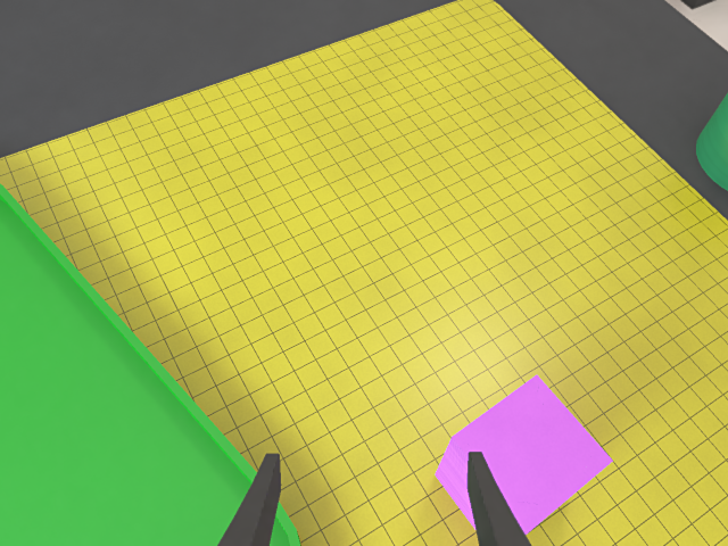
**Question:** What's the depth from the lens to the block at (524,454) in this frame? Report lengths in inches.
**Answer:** It's roughly 7.4 in from the lens.

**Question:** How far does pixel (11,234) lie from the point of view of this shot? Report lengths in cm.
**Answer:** It's about 27.4 cm away.

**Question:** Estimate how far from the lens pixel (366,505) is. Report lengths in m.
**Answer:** Maybe 0.222 m.

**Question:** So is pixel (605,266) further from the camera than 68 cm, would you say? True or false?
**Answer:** false

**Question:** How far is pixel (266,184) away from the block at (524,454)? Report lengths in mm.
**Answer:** Roughly 171 mm.

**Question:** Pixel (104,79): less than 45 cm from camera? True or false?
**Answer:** true

